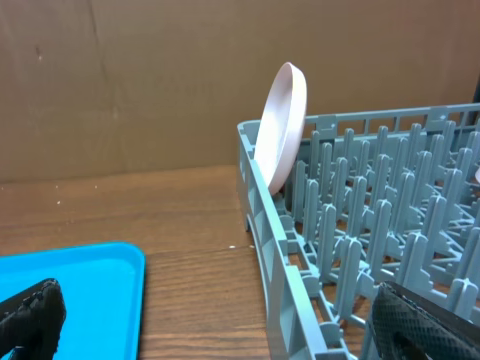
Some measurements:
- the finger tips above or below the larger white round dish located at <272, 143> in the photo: Below.
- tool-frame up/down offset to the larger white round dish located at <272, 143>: 81mm down.
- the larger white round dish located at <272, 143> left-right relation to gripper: Right.
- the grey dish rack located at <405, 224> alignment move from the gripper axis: 231mm right, then 146mm down.
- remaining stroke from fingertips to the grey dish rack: 270mm.
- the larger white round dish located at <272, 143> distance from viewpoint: 480mm.
